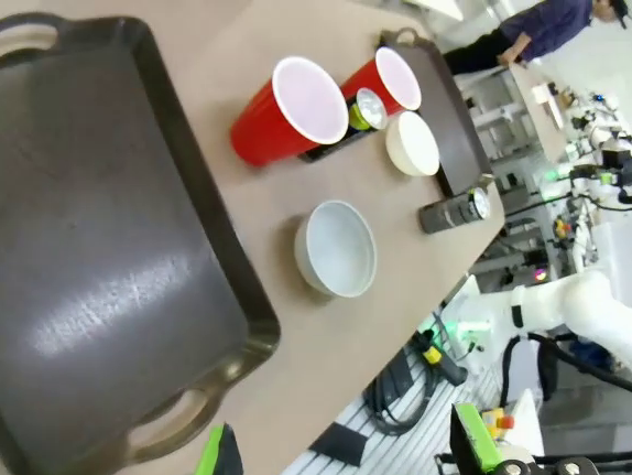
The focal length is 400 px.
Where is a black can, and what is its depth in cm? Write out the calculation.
Position in the image: (467, 208)
Edges: (450, 198), (459, 225)
Span in pixels = sqrt((459 - 450)**2 + (225 - 198)**2) = 28 px
Physical span ~ 4.4 cm
Depth = focal length * physical span / span in pixels = 400 * 4.4 / 28 = 62.9 cm
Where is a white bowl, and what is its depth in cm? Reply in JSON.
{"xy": [335, 243], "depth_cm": 49.5}
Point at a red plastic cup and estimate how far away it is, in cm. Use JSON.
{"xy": [269, 135], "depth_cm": 38.1}
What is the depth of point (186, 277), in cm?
37.5
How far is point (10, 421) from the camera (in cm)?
22.7
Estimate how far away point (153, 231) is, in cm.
35.4
